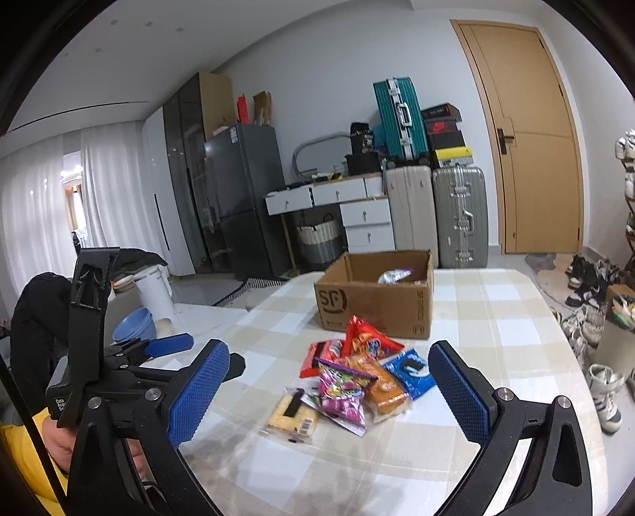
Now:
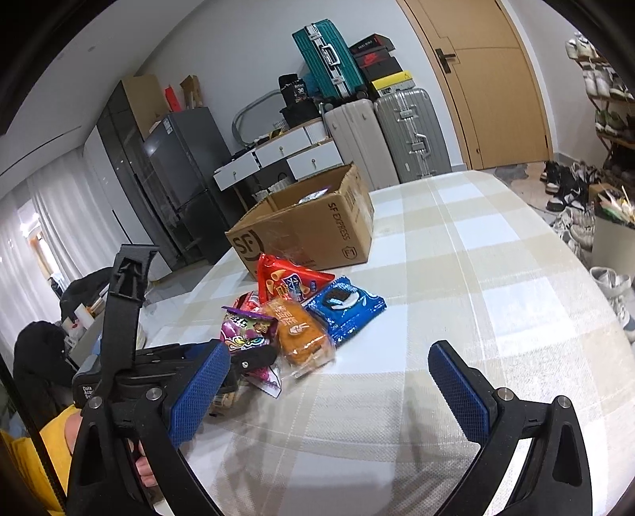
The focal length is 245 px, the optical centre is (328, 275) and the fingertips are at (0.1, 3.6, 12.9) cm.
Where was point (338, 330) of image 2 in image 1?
[413, 391]
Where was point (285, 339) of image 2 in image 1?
[375, 392]
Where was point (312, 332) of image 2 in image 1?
[396, 390]
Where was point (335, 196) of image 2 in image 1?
[425, 287]
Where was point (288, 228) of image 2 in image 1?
[376, 299]
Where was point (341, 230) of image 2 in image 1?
[419, 312]
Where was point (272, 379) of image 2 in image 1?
[362, 423]
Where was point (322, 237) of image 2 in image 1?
[401, 314]
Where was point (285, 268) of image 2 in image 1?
[371, 333]
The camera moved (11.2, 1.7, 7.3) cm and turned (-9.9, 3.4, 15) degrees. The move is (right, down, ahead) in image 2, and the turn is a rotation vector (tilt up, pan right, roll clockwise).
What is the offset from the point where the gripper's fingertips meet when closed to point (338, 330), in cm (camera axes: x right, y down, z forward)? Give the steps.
Match in image 1: (413, 391)
Lens distortion: too large to triangulate
Depth by eye: about 23.0 cm
Right of the camera = (x - centre x) * depth / focal length = (338 - 328) * 23.0 / 245 = 0.9 cm
Down from the camera = (y - centre y) * depth / focal length = (330 - 275) * 23.0 / 245 = 5.2 cm
From the fingertips = (right, down, depth) - fingertips = (0.9, 5.2, 23.0) - (0.1, 3.6, 12.9) = (0.8, 1.6, 10.1) cm
Would the fingertips close on that exact spot? no
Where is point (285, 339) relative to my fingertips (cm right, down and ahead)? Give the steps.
Match in image 1: (375, 392)
Lens distortion: too large to triangulate
Depth by eye: about 21.9 cm
Right of the camera: about -4.0 cm
Down from the camera: about 5.9 cm
From the fingertips = (right, down, depth) - fingertips = (-4.0, 5.9, 21.9) - (0.1, 3.6, 12.9) = (-4.1, 2.3, 9.0) cm
Would the fingertips close on that exact spot? no
